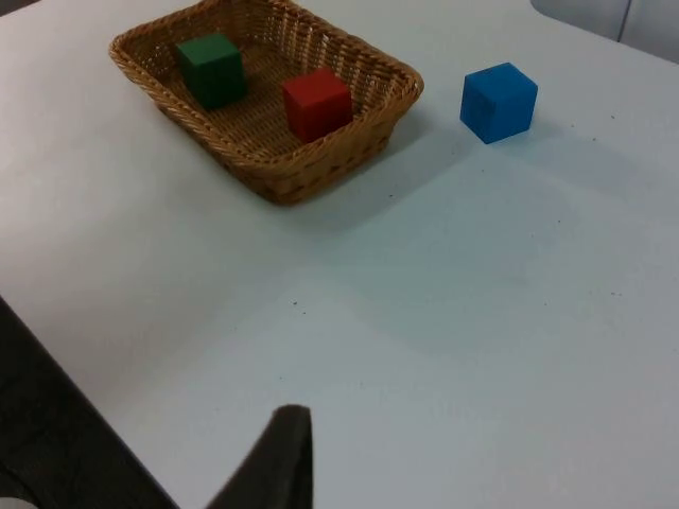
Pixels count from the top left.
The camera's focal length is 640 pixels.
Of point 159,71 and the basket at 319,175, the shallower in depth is the basket at 319,175.
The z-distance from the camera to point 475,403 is 439 mm.
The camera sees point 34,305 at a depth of 513 mm.
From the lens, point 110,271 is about 534 mm away.
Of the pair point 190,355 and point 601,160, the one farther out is point 601,160.
